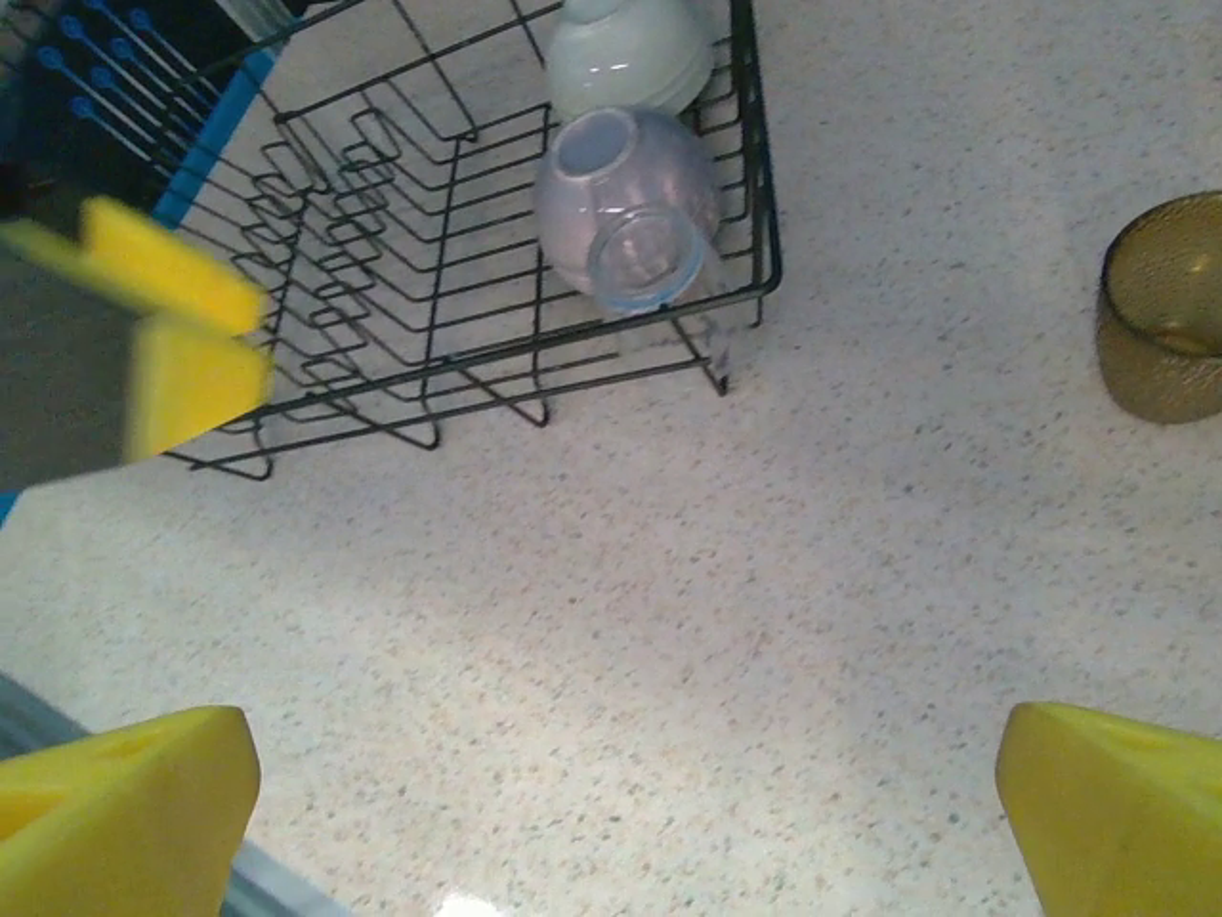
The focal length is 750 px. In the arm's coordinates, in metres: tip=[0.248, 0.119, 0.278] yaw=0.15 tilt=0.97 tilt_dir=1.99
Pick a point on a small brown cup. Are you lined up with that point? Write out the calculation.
Small brown cup: at (1159, 287)
Where the gripper would land, going straight down: (853, 803)
Offset right in the picture ≈ 0.155 m
Offset up in the picture ≈ 0.191 m
Picture right, in the arm's axes = (cos(yaw), sin(yaw)) = (cos(0.15), sin(0.15)) = (0.989, 0.149)
Picture up, in the arm's axes = (-sin(yaw), cos(yaw)) = (-0.149, 0.989)
Move = offset right × picture right + offset up × picture up = 0.155 × (0.989, 0.149) + 0.191 × (-0.149, 0.989) = (0.125, 0.212) m
New position = tip + move = (0.248, 0.119) + (0.125, 0.212) = (0.373, 0.331) m
Distance to move = √(0.125² + 0.212²) = 0.246 m
Lined up (within 0.02 m)? 0.246 ≥ 0.02, so no
